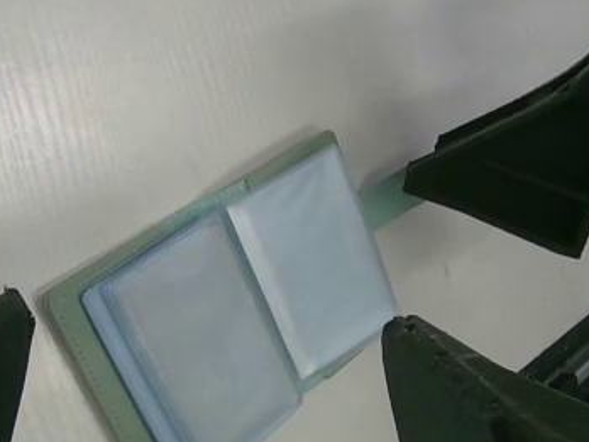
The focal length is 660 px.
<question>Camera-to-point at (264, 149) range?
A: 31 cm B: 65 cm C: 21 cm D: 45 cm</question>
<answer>A</answer>
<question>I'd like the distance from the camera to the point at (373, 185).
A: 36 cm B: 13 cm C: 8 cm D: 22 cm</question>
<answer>A</answer>
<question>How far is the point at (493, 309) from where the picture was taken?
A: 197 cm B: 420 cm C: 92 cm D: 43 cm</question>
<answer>D</answer>
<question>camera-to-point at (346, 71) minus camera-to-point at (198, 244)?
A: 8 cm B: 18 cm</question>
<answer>A</answer>
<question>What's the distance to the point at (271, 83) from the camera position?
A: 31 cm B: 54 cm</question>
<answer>A</answer>
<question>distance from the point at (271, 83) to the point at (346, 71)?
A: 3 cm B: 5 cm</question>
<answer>B</answer>
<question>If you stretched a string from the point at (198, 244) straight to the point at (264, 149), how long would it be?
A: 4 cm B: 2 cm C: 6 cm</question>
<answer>C</answer>
